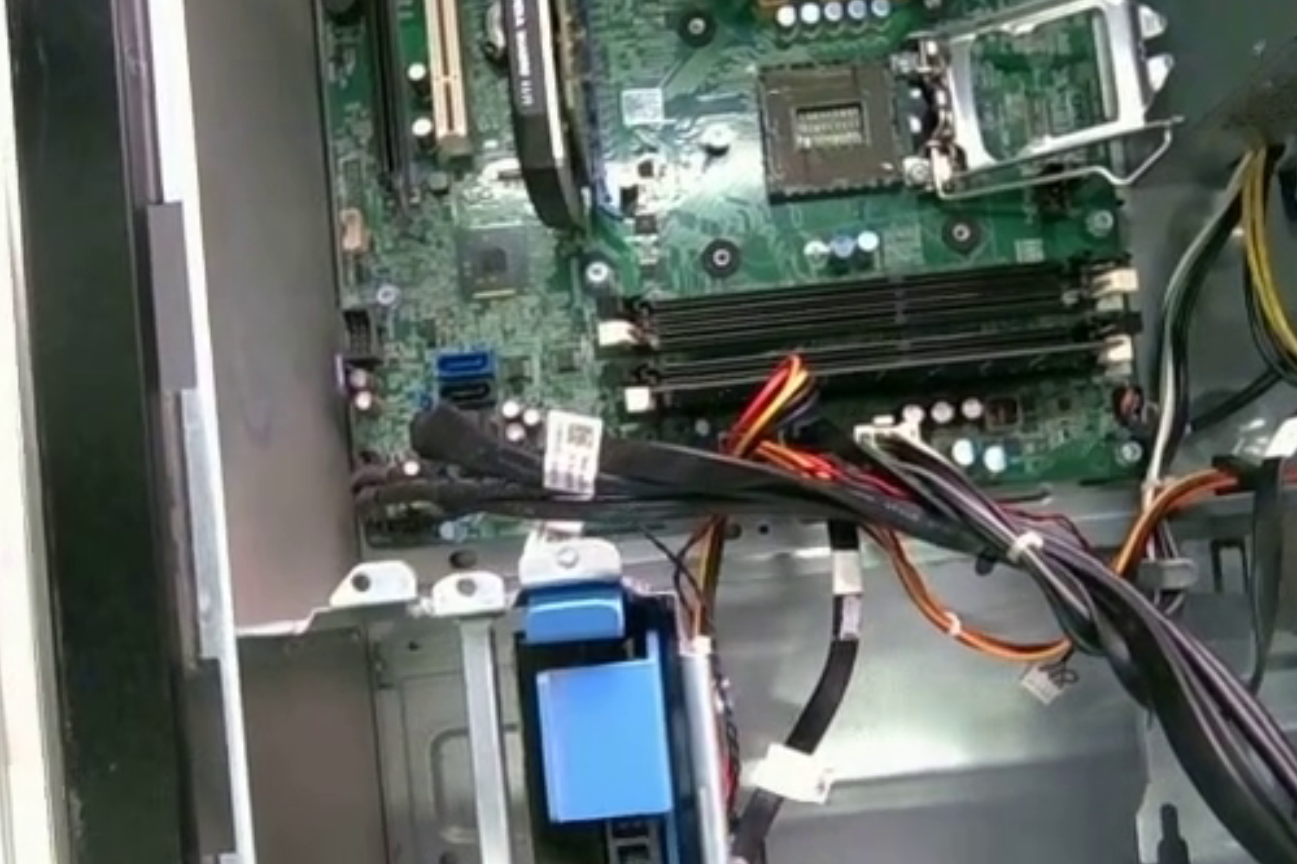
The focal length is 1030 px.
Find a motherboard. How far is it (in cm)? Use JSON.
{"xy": [654, 154], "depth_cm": 32.0}
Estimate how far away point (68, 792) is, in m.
0.165
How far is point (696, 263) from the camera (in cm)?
31.9
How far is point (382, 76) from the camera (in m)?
0.313
